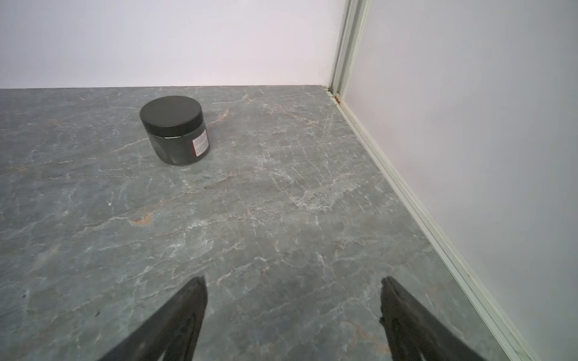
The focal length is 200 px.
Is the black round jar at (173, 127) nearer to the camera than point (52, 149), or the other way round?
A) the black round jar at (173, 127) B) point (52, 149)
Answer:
A
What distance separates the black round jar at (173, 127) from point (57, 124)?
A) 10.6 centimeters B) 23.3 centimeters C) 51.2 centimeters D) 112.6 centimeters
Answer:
B
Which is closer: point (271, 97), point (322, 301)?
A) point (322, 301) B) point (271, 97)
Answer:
A
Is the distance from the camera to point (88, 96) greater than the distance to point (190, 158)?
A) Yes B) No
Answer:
A
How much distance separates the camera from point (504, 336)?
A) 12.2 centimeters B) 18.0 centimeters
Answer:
B
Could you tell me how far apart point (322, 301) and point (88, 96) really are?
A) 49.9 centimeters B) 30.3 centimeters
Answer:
A
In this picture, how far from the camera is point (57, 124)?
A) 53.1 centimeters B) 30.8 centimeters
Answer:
B
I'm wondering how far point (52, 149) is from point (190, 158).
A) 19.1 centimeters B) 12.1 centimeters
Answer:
A
